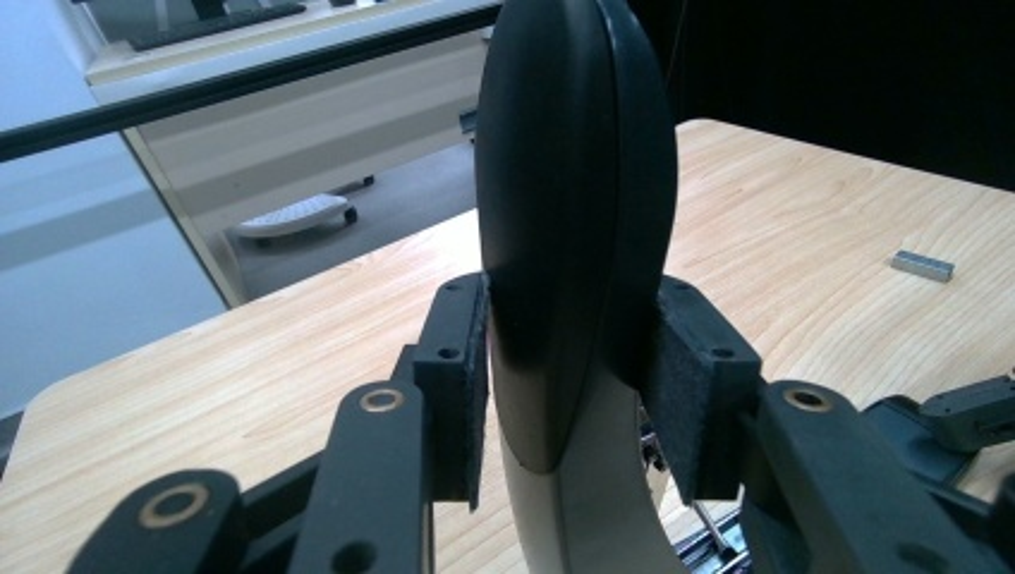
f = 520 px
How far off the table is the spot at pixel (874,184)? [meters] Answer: 0.000
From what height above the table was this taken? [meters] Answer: 0.263
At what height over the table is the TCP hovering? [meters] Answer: 0.190
